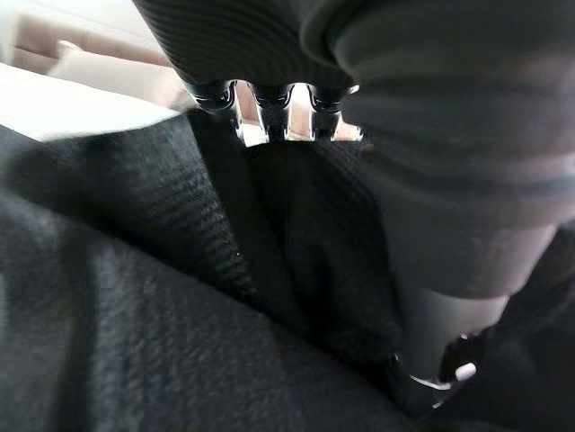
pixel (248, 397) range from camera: 6.6 centimeters
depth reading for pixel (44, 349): 6.4 centimeters
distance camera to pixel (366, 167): 6.5 centimeters
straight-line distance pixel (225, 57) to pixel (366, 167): 4.9 centimeters
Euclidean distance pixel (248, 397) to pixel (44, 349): 4.8 centimeters
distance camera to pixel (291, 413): 6.7 centimeters
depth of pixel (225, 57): 7.5 centimeters
